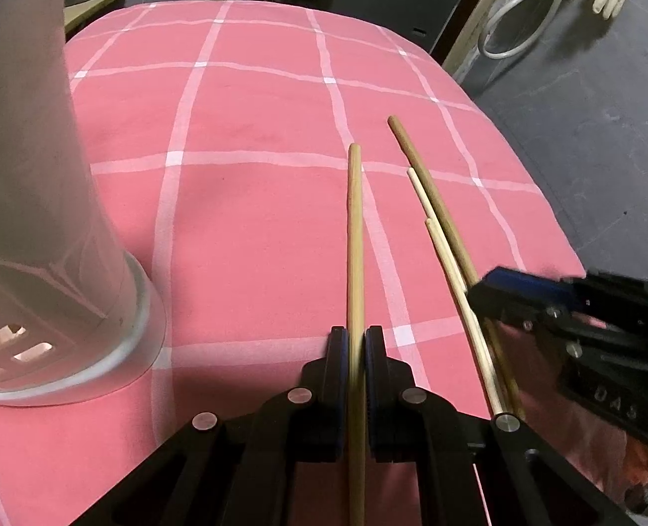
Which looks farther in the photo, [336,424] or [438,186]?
[438,186]

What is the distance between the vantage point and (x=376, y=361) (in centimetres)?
9.5

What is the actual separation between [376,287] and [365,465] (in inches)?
3.16

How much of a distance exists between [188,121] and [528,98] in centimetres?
87.7

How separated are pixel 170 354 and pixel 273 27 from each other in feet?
1.014

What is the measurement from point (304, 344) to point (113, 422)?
86 millimetres

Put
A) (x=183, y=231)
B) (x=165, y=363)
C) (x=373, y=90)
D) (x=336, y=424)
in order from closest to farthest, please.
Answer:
(x=336, y=424), (x=165, y=363), (x=183, y=231), (x=373, y=90)

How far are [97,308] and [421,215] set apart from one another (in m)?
0.165

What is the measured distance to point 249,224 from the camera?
141 mm

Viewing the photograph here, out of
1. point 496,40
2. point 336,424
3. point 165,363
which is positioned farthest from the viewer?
point 496,40

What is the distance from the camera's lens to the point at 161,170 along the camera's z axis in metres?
0.141

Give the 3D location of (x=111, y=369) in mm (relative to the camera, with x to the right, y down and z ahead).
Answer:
(-72, 35, 80)

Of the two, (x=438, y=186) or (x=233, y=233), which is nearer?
(x=233, y=233)

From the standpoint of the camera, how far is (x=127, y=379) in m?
0.090

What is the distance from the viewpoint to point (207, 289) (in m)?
0.121

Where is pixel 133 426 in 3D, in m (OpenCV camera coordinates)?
(-0.073, 0.060, 0.086)

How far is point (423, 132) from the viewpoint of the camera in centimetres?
21.8

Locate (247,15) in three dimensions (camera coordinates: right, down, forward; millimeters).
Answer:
(-92, -270, 246)

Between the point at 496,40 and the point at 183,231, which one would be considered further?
the point at 496,40

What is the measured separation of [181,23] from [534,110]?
83.9 cm

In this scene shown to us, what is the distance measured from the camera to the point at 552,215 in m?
0.225

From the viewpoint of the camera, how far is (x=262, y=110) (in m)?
0.179

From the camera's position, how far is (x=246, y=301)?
12.3 centimetres
